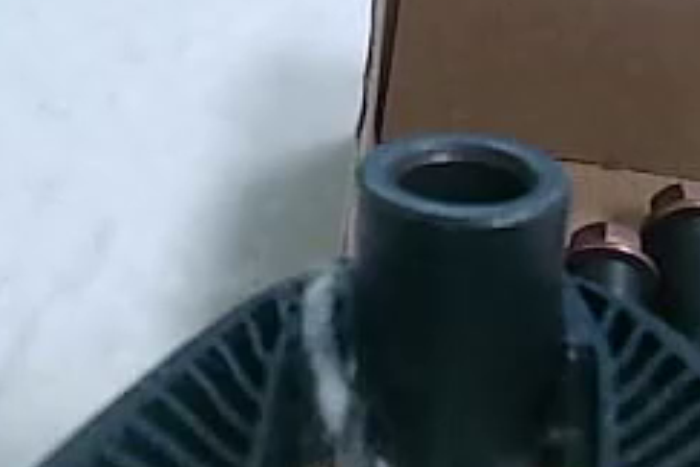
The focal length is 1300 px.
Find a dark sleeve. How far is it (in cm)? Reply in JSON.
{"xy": [456, 240], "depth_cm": 11.2}
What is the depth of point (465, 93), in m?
0.281
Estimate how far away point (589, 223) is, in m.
0.280
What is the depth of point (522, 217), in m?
0.114
